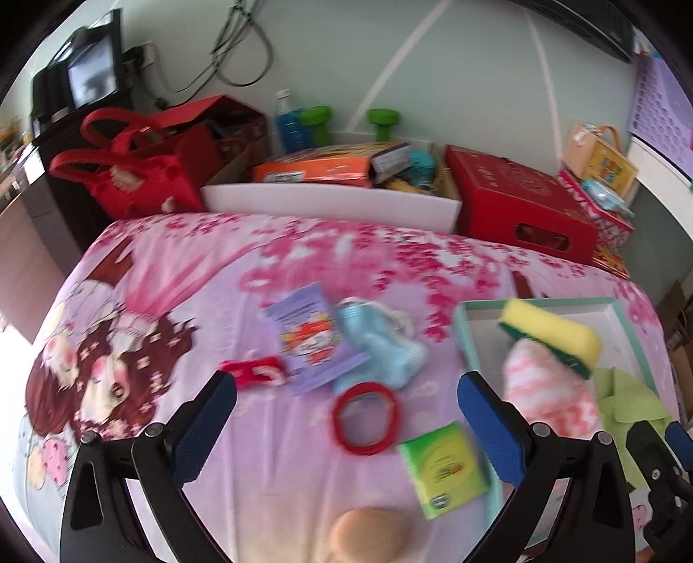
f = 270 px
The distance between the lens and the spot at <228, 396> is 10 centimetres.
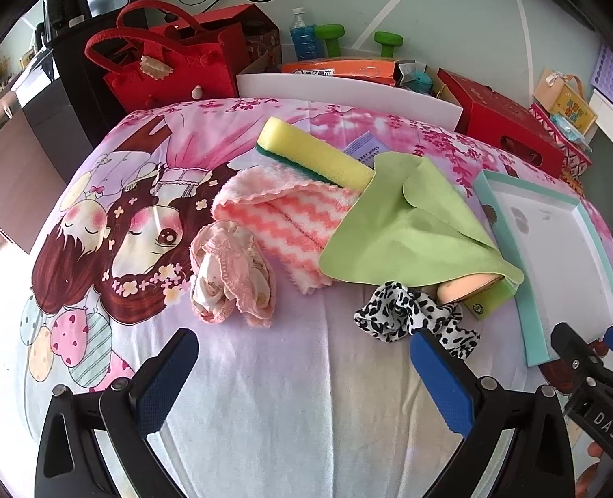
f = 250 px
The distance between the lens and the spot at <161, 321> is 17 centimetres.
